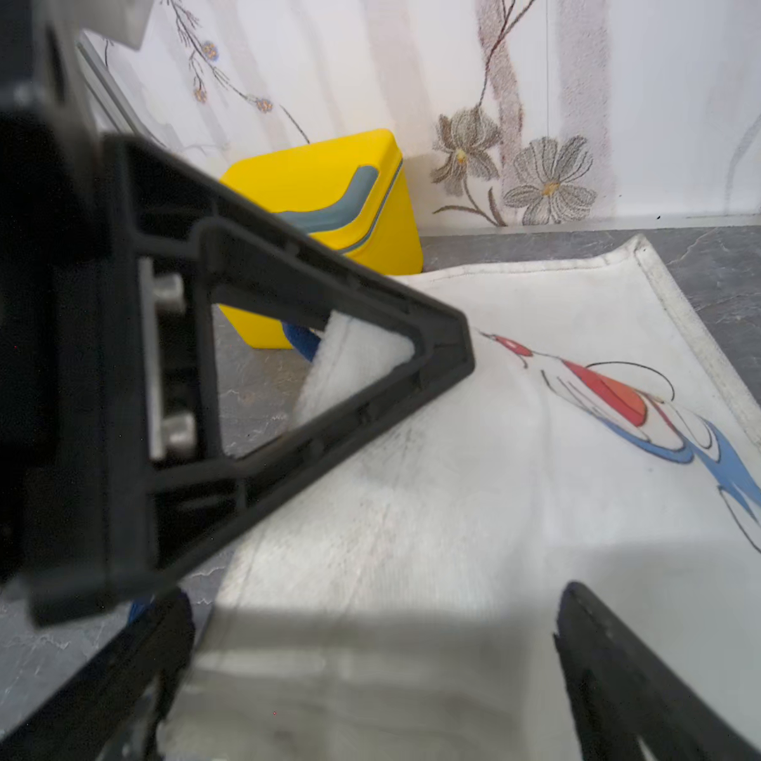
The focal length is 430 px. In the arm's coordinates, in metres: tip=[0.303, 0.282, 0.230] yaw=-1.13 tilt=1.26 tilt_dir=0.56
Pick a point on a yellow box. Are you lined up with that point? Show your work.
Yellow box: pixel (335, 186)
Spot straight below the gripper: (500, 742)
Gap right in the picture ≈ -0.049 m
Gap up in the picture ≈ 0.345 m
Picture right, in the arm's axes = (cos(yaw), sin(yaw)) = (cos(-1.13), sin(-1.13)) = (0.427, -0.904)
Picture up, in the arm's axes = (-sin(yaw), cos(yaw)) = (0.904, 0.427)
Move = gap right × picture right + gap up × picture up = -0.049 × (0.427, -0.904) + 0.345 × (0.904, 0.427) = (0.291, 0.192) m
New position = tip + move = (0.303, 0.282) + (0.291, 0.192) = (0.594, 0.474) m
Length of the move = √(0.291² + 0.192²) = 0.349 m
Lined up (within 0.02 m)? 0.349 ≥ 0.02, so no
